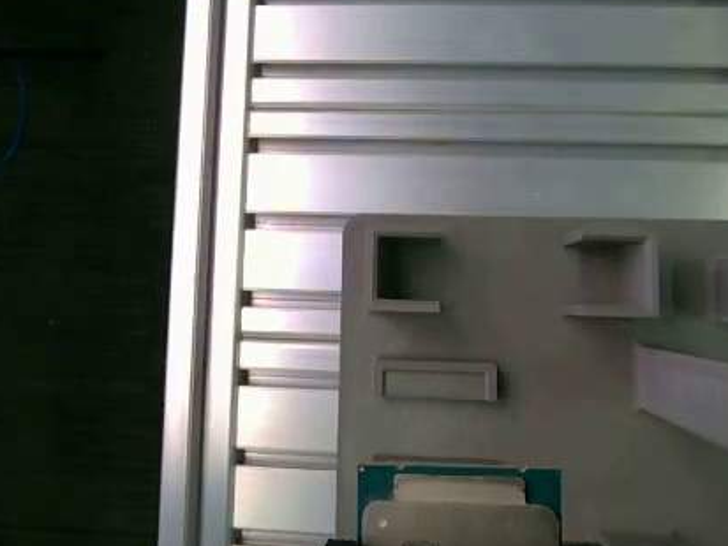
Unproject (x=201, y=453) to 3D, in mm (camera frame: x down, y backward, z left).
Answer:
(93, -362, 84)

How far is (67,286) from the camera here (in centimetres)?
121.2

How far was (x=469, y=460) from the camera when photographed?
13.32 inches

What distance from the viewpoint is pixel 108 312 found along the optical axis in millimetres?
1208

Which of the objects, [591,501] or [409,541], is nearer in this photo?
[409,541]

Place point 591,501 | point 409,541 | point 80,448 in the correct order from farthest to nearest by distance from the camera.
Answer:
point 80,448, point 591,501, point 409,541

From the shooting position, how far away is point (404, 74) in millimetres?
355

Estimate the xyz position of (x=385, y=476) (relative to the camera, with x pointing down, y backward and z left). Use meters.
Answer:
(0.045, -0.157, -0.005)

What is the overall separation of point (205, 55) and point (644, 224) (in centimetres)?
23.8

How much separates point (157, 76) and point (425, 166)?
99.3cm

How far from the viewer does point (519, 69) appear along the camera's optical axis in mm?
350

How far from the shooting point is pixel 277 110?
0.360m

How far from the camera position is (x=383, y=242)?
0.323 metres

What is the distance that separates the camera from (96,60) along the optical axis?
1221mm

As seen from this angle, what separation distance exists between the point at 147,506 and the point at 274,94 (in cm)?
101.8

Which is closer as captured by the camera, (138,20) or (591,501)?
(591,501)

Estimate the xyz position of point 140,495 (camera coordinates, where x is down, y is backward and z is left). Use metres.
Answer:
(0.378, -1.194, 0.380)

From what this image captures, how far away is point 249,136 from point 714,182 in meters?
0.235

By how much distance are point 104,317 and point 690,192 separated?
106.6cm

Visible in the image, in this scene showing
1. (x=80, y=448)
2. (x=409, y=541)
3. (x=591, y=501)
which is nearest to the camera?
(x=409, y=541)

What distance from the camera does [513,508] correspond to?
13.8 centimetres

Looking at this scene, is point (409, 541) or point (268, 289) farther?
point (268, 289)

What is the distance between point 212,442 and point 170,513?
0.041m
